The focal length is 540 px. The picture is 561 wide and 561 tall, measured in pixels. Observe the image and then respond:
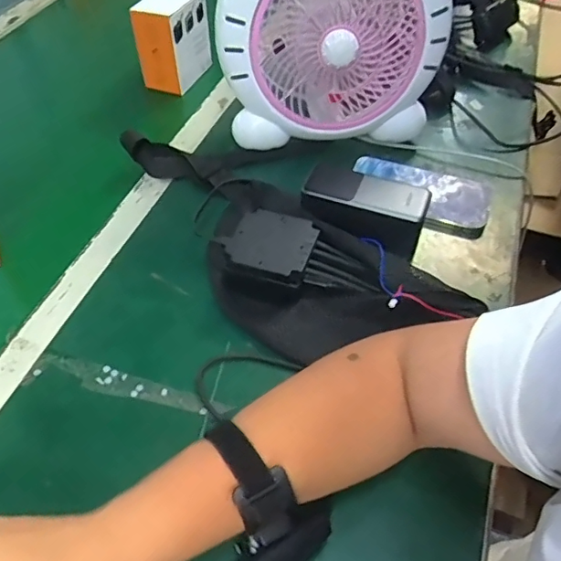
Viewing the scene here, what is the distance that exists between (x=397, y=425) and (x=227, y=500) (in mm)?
131

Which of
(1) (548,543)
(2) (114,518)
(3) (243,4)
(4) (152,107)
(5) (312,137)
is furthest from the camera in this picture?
(4) (152,107)

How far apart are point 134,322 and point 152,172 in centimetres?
22.1

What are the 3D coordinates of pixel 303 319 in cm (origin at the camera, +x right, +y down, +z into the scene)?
(2.2, 3.6, 50.2)

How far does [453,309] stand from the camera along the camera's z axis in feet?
1.54

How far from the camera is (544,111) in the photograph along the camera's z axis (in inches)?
30.03

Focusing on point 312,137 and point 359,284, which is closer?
point 359,284

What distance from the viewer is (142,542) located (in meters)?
0.30

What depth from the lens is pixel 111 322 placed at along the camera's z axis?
516mm

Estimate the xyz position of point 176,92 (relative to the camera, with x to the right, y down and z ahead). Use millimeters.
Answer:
(-150, -271, 776)

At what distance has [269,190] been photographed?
586 millimetres

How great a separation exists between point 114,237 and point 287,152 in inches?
9.53

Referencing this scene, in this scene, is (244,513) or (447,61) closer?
(244,513)

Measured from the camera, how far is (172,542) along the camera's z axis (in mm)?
311

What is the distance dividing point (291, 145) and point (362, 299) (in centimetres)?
27.4

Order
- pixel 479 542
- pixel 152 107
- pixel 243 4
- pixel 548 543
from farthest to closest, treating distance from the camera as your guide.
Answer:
pixel 152 107 → pixel 243 4 → pixel 479 542 → pixel 548 543

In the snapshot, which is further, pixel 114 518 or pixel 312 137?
pixel 312 137

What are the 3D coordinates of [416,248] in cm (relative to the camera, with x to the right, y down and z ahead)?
(14.4, -3.3, 56.8)

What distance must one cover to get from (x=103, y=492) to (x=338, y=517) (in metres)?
0.18

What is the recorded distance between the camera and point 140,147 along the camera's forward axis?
647 millimetres

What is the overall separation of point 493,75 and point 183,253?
492mm

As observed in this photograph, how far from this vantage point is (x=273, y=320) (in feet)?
1.67

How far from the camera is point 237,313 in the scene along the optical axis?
51.6cm
